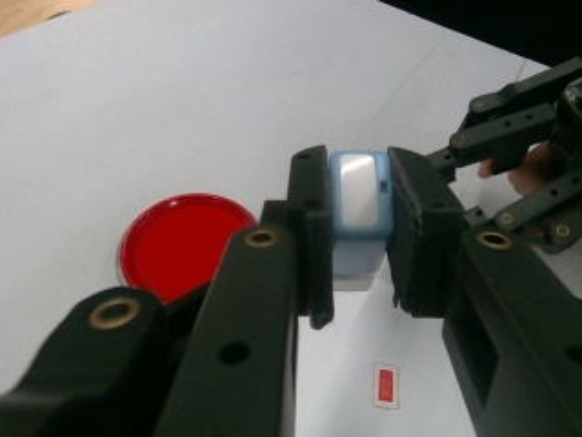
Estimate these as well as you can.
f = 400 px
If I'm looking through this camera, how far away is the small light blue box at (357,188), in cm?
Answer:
10.7 centimetres
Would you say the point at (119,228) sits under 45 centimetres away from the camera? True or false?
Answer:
true
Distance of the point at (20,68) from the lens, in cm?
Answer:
32.5 centimetres
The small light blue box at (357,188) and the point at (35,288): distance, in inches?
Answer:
7.7 inches
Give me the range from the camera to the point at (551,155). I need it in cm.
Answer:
20.1 centimetres
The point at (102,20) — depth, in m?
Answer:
0.377 metres
